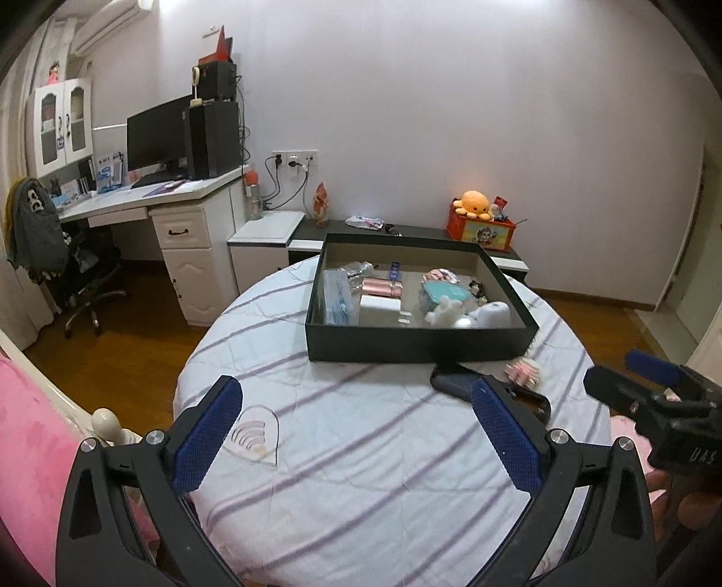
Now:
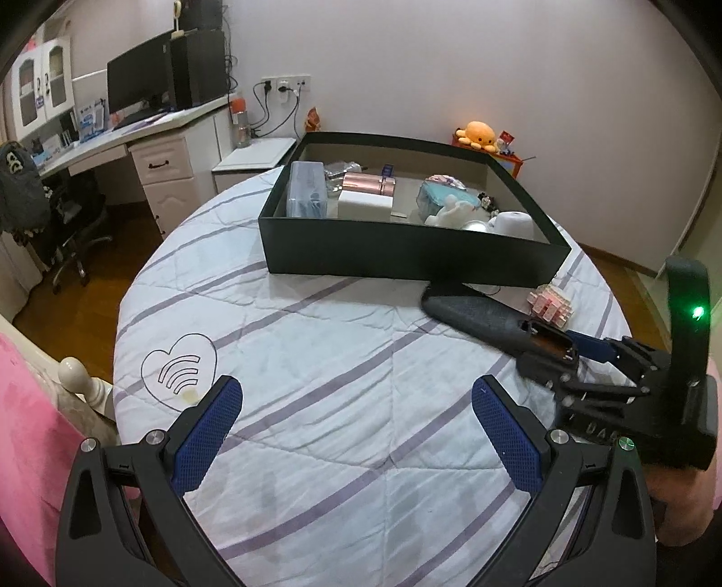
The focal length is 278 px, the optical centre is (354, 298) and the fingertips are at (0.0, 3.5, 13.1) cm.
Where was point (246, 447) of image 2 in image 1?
[306, 483]
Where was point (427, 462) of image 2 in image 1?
[428, 487]
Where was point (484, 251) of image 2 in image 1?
[470, 340]
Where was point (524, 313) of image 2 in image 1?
[503, 381]
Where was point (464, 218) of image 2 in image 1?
[454, 315]
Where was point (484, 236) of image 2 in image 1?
[469, 331]
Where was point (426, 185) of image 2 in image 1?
[425, 284]
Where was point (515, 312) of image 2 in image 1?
[497, 381]
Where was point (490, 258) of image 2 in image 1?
[475, 344]
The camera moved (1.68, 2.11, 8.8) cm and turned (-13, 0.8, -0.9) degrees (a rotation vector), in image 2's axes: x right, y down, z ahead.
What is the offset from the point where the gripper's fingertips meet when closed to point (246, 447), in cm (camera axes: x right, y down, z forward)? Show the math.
In image 1: (306, 483)
Lens distortion: too large to triangulate
Estimated depth ~ 13.6 cm
Right of the camera ~ -6.3 cm
Down from the camera ~ 8.7 cm
From the fingertips = (right, down, depth) - fingertips = (-6.3, 8.7, 13.6) - (0.0, 3.5, 13.1) = (-6.3, 5.2, 0.5) cm
Between the fingers? no
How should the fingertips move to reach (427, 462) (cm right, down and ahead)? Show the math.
In image 1: (428, 487)
Lens distortion: too large to triangulate
Estimated depth ~ 13.8 cm
Right of the camera ~ 4.2 cm
Down from the camera ~ 9.6 cm
From the fingertips = (right, down, depth) - fingertips = (4.2, 9.6, 13.8) - (0.0, 3.5, 13.1) = (4.2, 6.1, 0.7) cm
Between the fingers? no
